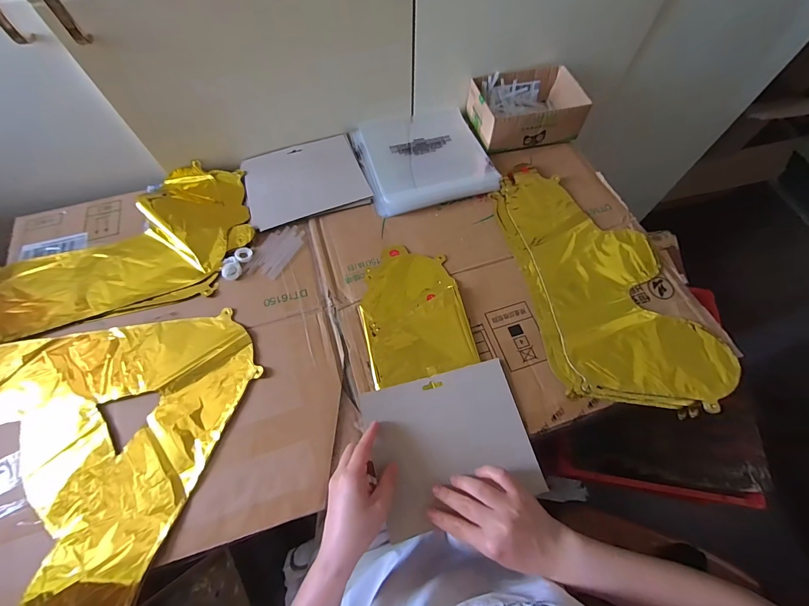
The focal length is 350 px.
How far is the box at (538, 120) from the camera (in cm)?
65.5
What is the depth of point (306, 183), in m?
0.603
